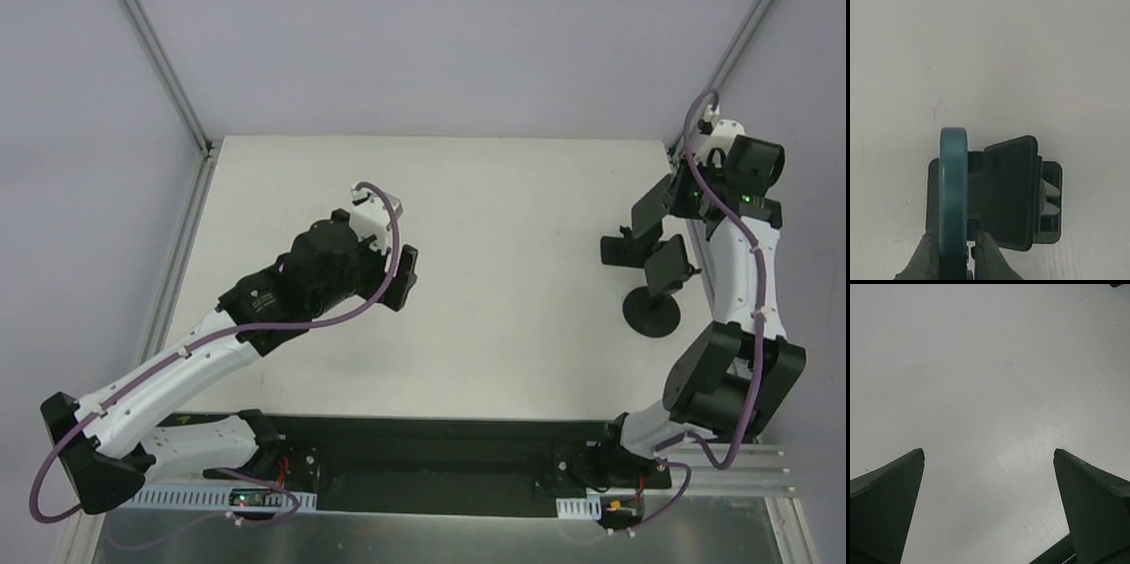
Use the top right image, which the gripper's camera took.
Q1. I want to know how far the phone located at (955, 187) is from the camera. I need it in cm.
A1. ~12.1 centimetres.

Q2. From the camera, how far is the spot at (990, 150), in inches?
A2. ~11.3 inches.

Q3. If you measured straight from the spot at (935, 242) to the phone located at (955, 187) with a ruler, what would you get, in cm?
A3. ~2.2 centimetres.

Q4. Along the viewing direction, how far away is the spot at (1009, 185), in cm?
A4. ~25.9 centimetres.

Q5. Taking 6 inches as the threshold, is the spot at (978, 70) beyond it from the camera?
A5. Yes.

